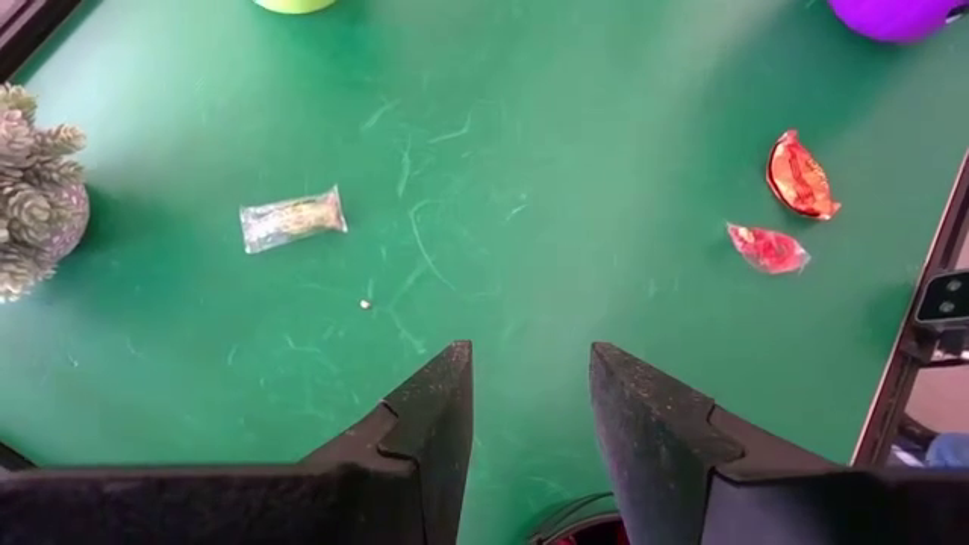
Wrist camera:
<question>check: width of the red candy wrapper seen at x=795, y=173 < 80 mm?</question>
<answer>Yep.</answer>
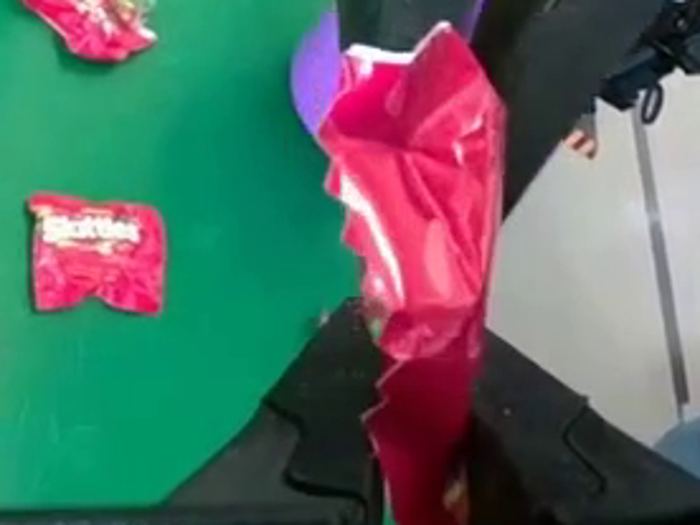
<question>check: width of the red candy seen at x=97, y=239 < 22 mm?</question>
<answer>Nope.</answer>
